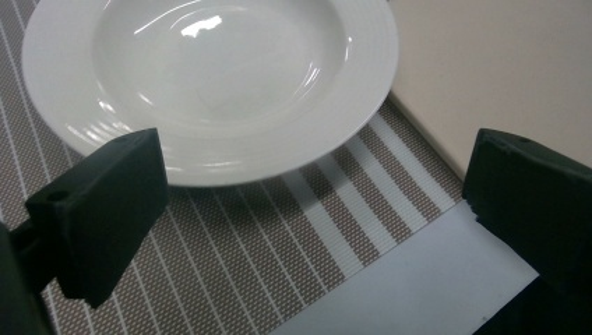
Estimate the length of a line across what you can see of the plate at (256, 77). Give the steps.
True span ≈ 18.2 cm
Edges: (30, 93), (387, 93)
Span in pixels = 387 − 30 = 357 px
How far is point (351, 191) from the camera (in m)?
0.17
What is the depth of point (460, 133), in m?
0.20
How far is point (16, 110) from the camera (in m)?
0.18
